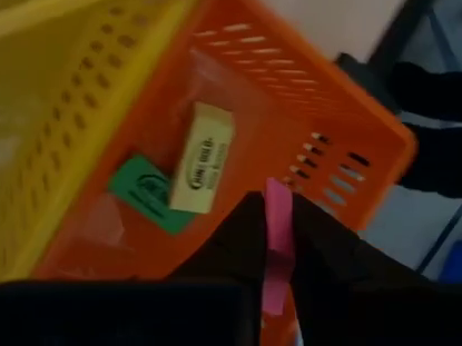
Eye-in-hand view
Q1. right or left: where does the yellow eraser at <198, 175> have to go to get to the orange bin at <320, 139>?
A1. Right.

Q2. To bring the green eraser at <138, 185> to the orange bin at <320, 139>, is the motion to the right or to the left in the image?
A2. Right.

